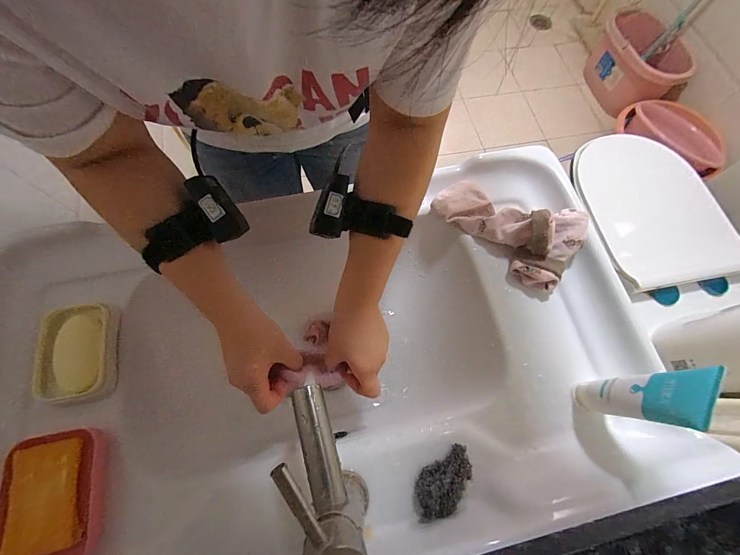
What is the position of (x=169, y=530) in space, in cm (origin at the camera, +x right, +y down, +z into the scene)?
(-21.6, 27.2, 35.7)

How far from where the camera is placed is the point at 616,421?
0.40m

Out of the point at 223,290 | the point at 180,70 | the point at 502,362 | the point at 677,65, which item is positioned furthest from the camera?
the point at 677,65

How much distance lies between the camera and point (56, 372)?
0.40 metres

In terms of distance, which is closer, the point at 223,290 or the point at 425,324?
the point at 223,290

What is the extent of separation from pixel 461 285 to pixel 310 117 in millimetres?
317

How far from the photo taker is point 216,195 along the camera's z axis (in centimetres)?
33.9

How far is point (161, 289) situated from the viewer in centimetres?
47.1

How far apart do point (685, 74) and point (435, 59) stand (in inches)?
73.34

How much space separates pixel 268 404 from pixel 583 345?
0.41m

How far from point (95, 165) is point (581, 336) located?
0.60 meters

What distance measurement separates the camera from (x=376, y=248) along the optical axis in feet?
1.21

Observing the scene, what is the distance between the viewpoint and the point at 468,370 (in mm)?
487

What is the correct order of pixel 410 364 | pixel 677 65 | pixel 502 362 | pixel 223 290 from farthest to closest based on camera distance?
pixel 677 65, pixel 410 364, pixel 502 362, pixel 223 290

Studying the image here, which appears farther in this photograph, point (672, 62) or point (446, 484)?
point (672, 62)

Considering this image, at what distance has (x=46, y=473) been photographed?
35.8 centimetres

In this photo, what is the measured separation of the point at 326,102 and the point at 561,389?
1.454ft

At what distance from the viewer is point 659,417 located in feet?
0.99

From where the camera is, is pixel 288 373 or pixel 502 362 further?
pixel 502 362

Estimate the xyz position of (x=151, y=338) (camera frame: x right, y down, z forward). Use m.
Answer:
(-0.295, 0.082, 0.447)

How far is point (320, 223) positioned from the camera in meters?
0.37

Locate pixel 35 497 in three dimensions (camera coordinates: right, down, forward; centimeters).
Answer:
(-35.0, 23.0, 34.7)

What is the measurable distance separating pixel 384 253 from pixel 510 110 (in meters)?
1.63
